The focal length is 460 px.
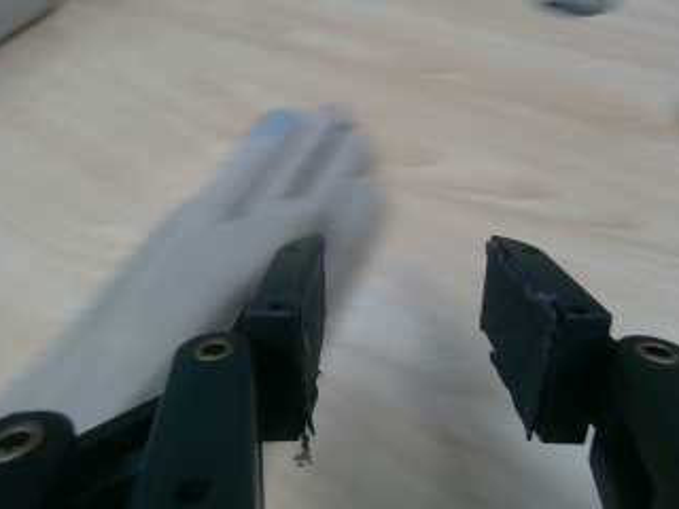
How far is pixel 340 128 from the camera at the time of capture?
22.2cm

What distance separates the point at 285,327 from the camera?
0.248ft

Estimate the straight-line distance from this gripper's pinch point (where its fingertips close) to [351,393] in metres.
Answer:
0.056

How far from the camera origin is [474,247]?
0.179 metres

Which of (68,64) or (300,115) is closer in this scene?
(300,115)

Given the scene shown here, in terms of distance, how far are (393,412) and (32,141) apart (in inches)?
8.52

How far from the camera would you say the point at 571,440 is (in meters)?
0.077

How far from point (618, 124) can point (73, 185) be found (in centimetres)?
25.4

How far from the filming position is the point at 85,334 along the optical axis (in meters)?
0.171

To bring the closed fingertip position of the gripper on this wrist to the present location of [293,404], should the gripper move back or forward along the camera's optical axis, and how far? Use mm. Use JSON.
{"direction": "back", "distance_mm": 33}

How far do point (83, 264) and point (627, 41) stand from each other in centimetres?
29.3

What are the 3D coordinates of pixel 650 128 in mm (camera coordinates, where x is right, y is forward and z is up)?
(145, 208, 59)

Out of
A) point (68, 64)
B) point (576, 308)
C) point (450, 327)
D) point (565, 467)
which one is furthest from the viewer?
point (68, 64)

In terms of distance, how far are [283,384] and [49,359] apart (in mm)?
129

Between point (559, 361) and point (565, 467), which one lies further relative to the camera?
point (565, 467)

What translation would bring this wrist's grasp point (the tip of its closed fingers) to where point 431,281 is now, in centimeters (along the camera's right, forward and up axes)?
(2.1, 6.0, -0.4)

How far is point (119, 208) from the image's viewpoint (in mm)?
204

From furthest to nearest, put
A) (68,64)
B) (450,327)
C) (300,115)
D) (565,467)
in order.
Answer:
(68,64) → (300,115) → (450,327) → (565,467)

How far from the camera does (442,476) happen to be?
5.32 inches

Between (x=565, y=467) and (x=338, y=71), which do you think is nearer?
(x=565, y=467)

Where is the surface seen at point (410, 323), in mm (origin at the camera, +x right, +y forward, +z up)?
(25, 163, -24)

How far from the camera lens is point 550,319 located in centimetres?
7.3

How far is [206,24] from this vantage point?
281 millimetres

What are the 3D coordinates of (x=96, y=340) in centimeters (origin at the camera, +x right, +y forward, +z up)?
(-8.7, 16.9, -3.1)

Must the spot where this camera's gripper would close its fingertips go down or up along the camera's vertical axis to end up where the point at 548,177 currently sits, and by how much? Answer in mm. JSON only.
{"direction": "up", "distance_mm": 40}

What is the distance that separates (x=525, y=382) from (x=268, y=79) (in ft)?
0.703

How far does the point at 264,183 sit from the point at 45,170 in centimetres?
10.5
